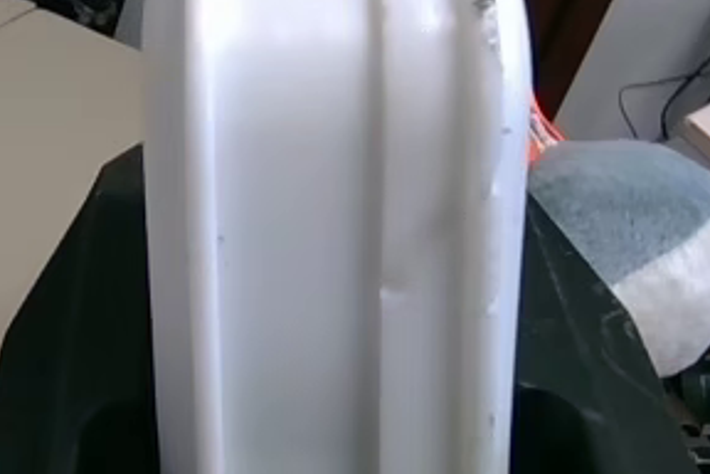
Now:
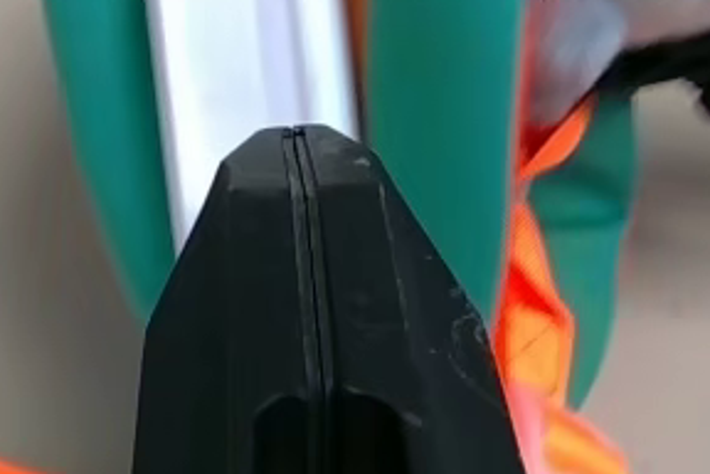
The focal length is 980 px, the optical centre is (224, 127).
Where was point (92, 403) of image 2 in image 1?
out of view
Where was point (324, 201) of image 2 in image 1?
on the gripper
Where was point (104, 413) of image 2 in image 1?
out of view
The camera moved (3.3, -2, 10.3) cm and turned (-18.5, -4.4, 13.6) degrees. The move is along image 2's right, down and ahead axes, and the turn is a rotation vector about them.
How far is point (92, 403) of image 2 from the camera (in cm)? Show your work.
Match in image 1: out of view, so can't triangulate
Depth ≈ 29.9 cm
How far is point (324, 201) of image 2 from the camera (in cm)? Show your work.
Match in image 1: it moves with the camera, so can't triangulate
Depth ≈ 9.8 cm
